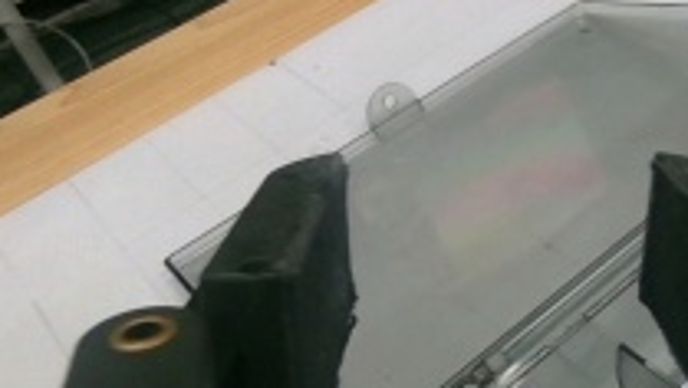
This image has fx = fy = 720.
Need to know how much deeper point x=80, y=11 is than point x=44, y=251. Tell me briefly.

It's 64.8 inches farther away.

I need the depth offset of point x=27, y=231 relative to point x=238, y=340, please. Tell me briefly.

7.0 inches.

How much distance separates the camera from point x=676, y=67? Tell me briefly.

I'd estimate 9.6 inches.

Find the depth of point x=432, y=376. Tell me briefly.

Somewhere near 7.0 inches.

I'd like the distance from the camera to point x=679, y=215. Tell me briefly.

The camera is 3.7 inches from point x=679, y=215.

how far point x=432, y=376 from point x=80, y=11
Tell me briefly.

Just about 74.8 inches.

Please give distance of point x=238, y=340 from point x=676, y=67. Tell me briefly.

They're about 8.4 inches apart.

